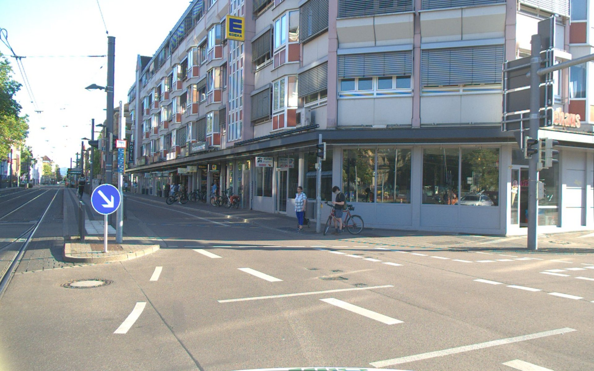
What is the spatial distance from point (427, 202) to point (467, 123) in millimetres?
3225

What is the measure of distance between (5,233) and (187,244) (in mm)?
5866

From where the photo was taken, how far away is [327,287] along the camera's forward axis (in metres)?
7.84

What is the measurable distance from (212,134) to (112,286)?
1159 inches

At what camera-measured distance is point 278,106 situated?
25.0 meters

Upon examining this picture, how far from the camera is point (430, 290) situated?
7.73 metres

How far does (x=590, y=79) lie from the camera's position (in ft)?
71.0

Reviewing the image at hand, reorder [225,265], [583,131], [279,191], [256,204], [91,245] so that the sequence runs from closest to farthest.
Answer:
[225,265]
[91,245]
[583,131]
[279,191]
[256,204]

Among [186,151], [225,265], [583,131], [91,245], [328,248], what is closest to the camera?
[225,265]

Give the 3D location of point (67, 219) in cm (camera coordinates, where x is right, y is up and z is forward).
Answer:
(-926, -142, 1972)

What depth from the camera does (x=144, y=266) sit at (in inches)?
378

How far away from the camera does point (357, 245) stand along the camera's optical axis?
14273 mm

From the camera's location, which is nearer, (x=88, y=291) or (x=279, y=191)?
(x=88, y=291)

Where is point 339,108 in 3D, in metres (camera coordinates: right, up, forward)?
(1.51, 2.82, 19.97)

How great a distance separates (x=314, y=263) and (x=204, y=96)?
3390cm

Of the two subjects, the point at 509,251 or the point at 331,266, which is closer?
the point at 331,266

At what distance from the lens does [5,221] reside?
18961 mm

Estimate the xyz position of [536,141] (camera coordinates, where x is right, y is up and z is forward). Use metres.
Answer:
(7.00, 1.15, 14.89)

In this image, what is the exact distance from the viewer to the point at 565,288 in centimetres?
810

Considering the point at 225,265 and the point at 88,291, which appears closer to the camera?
the point at 88,291

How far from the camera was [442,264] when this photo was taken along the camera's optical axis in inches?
428

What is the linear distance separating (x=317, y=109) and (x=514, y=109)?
851 cm

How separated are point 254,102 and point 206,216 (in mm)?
7615
